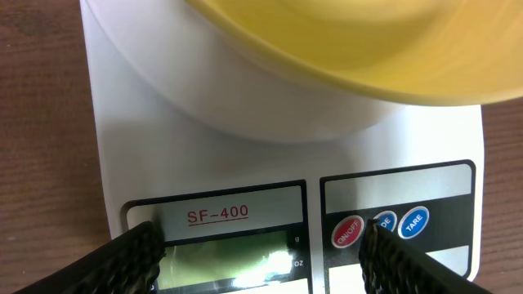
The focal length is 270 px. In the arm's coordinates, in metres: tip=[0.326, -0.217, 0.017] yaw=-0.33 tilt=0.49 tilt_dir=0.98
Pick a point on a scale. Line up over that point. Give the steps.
Scale: pixel (260, 205)
Where the gripper would land: (259, 235)
Error right in the picture ≈ 0.000 m
Error up in the picture ≈ 0.012 m
Picture right, in the arm's axes = (cos(yaw), sin(yaw)) = (cos(-0.33), sin(-0.33)) = (0.946, -0.324)
Picture up, in the arm's axes = (-sin(yaw), cos(yaw)) = (0.324, 0.946)
Move = error right × picture right + error up × picture up = 0.000 × (0.946, -0.324) + 0.012 × (0.324, 0.946) = (0.004, 0.011) m
Goal = tip + move = (0.326, -0.217) + (0.004, 0.011) = (0.330, -0.206) m
Length of the move = √(0.004² + 0.011²) = 0.012 m
Lined up already (within 0.02 m)? 0.012 < 0.02, so yes
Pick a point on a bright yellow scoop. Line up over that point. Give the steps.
Bright yellow scoop: pixel (429, 52)
Where the gripper would land: (259, 235)
Error right in the picture ≈ 0.044 m
Error up in the picture ≈ 0.062 m
Picture right, in the arm's axes = (cos(yaw), sin(yaw)) = (cos(-0.33), sin(-0.33)) = (0.946, -0.324)
Picture up, in the arm's axes = (-sin(yaw), cos(yaw)) = (0.324, 0.946)
Move = error right × picture right + error up × picture up = 0.044 × (0.946, -0.324) + 0.062 × (0.324, 0.946) = (0.062, 0.044) m
Goal = tip + move = (0.326, -0.217) + (0.062, 0.044) = (0.388, -0.173) m
Length of the move = √(0.062² + 0.044²) = 0.076 m
Lined up already (within 0.02 m)? 0.076 ≥ 0.02, so no
